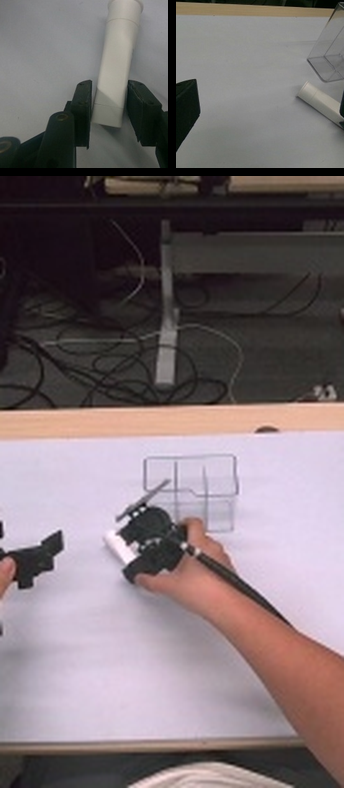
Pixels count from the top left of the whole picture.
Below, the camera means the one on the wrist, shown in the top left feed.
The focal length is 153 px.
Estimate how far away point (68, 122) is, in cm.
6.2
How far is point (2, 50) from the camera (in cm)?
13.2
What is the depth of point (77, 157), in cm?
10.9
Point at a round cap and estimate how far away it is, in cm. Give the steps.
Pixel: (124, 11)
Edge pixels: (109, 10), (141, 12)
Size in pixels = √((141 - 109)² + (12 - 10)²) = 32 px
Real size ≈ 2.2 cm
Depth = focal length · real size / size in pixels = 153 · 2.2 / 32 = 10.5 cm
